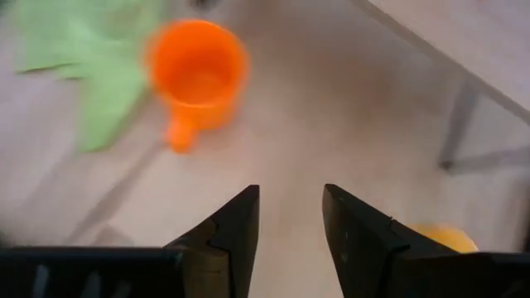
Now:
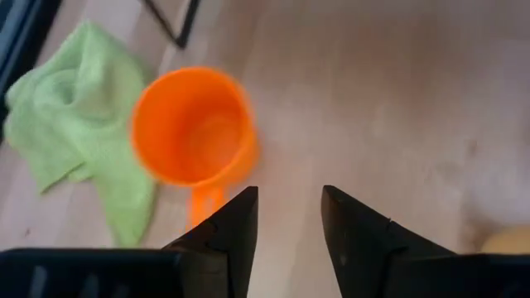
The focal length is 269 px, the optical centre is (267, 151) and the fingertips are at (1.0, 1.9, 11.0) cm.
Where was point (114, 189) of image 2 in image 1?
[99, 94]
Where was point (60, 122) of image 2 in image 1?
[71, 20]
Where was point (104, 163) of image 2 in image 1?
[98, 70]
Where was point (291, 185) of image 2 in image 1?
[251, 150]
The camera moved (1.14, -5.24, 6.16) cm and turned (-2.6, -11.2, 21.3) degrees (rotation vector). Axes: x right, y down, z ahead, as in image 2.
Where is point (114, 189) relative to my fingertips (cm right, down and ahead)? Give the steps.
Same point in image 1: (99, 94)
Lens distortion: small
Corrected for the turn = (99, 94) rotated by (2.6, 11.2, -21.3) degrees = (153, 138)
Disparity in y = 138 - 189 = -51 px
Pixels from centre = 138 - 151 = -13 px
Depth = (focal length * move down - pixels from centre * move ahead) / disparity = (269 * (-5.24) - (-13) * 6.16) / (-51) = (-1409.56 - (-80.08)) / (-51) = -1329.48 / (-51) = 26.1 cm
Right of the camera: about -15.0 cm
Down from the camera: about 3.7 cm
Offset = (right, down, depth) - fingertips = (-15.0, 3.7, 26.1) - (1.0, 1.9, 11.0) = (-16.0, 1.8, 15.1) cm
Would closing now pinch that exact spot? no
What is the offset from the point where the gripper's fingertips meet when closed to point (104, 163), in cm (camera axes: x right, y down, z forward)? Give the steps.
Same point in image 1: (98, 70)
Lens distortion: small
Corrected for the turn = (98, 70) rotated by (2.6, 11.2, -21.3) degrees = (144, 118)
Disparity in y = 118 - 163 = -45 px
Pixels from centre = 118 - 151 = -33 px
Depth = (focal length * move down - pixels from centre * move ahead) / disparity = (269 * (-5.24) - (-33) * 6.16) / (-45) = (-1409.56 - (-203.28)) / (-45) = -1206.28 / (-45) = 26.8 cm
Right of the camera = (x - centre x) * depth / focal length = (104 - 267) * 26.8 / 269 = -16.2 cm
Down from the camera = (y - centre y) * depth / focal length = (163 - 151) * 26.8 / 269 = 1.2 cm
Offset = (right, down, depth) - fingertips = (-16.2, 1.2, 26.8) - (1.0, 1.9, 11.0) = (-17.2, -0.7, 15.8) cm
Would closing now pinch that exact spot? no
